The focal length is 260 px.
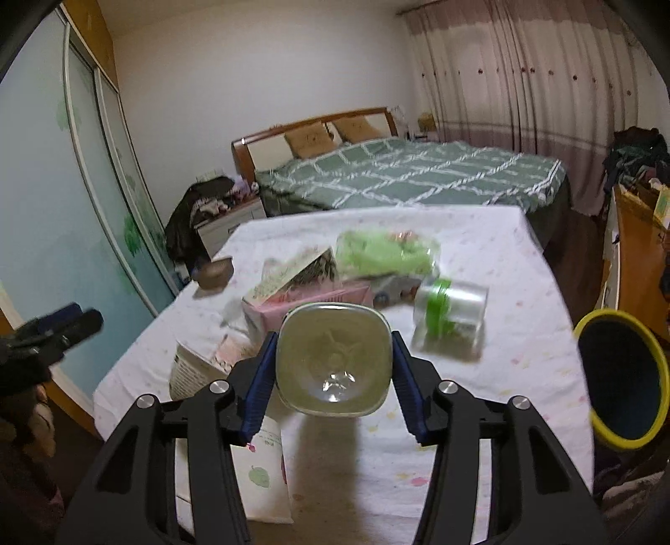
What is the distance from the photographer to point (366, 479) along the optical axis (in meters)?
0.15

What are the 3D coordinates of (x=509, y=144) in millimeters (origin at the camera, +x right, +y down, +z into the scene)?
(2008, -1475, 2123)

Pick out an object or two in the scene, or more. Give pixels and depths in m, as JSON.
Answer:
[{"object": "green label", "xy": [438, 307], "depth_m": 0.232}]

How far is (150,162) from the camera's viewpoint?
1.73m

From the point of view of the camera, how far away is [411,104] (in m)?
2.86

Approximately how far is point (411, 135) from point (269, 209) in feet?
7.67

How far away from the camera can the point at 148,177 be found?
177.1 cm

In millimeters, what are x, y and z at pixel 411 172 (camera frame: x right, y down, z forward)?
(492, -635, 1467)

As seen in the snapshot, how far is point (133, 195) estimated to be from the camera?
1.23 m

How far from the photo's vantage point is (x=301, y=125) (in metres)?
2.28

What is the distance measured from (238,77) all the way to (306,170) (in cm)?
126.2

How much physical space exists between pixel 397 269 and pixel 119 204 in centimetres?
155.3

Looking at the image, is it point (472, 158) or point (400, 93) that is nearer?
point (472, 158)

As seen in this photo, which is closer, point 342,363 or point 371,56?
point 342,363

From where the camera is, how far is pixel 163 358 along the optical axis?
30.8cm

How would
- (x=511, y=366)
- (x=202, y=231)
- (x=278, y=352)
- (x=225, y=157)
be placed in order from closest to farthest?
(x=278, y=352), (x=511, y=366), (x=202, y=231), (x=225, y=157)

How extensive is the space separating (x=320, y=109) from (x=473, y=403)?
9.615ft

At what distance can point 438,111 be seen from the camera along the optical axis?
105.99 inches
